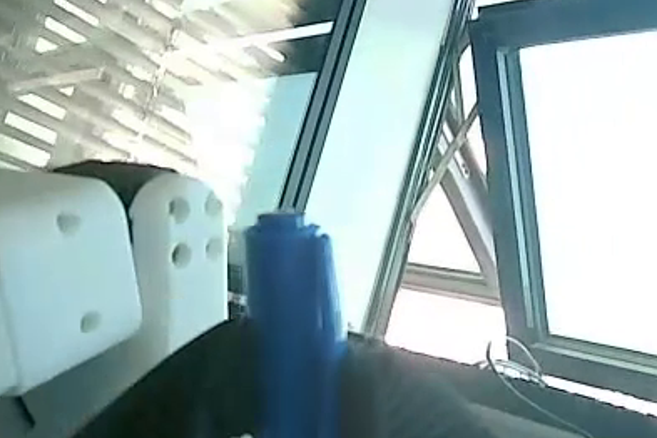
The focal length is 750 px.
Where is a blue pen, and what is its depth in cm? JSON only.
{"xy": [291, 351], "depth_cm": 12.1}
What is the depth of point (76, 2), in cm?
65.7
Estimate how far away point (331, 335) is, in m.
0.123
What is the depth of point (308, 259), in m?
0.120
